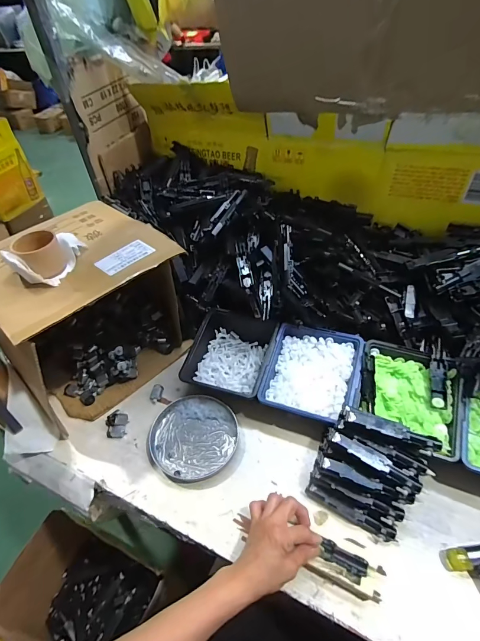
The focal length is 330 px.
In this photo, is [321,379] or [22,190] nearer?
[321,379]

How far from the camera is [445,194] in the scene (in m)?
0.617

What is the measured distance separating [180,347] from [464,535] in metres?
0.534

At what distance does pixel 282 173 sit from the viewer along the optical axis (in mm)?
716

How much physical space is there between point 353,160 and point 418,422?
47.7cm

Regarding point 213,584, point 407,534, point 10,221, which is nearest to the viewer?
point 213,584

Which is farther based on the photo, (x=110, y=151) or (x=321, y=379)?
(x=110, y=151)

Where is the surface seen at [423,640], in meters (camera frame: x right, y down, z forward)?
(0.208, 0.366, 0.378)

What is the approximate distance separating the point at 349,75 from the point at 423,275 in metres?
0.343

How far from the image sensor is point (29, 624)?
728 mm

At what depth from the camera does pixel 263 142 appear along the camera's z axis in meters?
0.693

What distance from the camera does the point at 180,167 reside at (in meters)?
0.735

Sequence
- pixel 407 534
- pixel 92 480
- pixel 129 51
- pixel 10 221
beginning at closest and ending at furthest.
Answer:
1. pixel 407 534
2. pixel 92 480
3. pixel 129 51
4. pixel 10 221

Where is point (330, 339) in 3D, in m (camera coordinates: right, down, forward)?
(0.159, 0.035, 0.603)

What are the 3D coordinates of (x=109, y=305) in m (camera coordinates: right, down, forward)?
(-0.303, -0.033, 0.749)

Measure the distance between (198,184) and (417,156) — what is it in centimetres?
40.3

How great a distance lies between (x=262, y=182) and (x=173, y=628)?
2.419 ft

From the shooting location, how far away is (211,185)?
0.701 m

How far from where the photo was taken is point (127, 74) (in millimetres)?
676

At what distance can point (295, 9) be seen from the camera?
0.503 metres

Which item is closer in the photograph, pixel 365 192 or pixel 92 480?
pixel 92 480

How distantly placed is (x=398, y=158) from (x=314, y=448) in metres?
0.522

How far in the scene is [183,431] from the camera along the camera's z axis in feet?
1.842
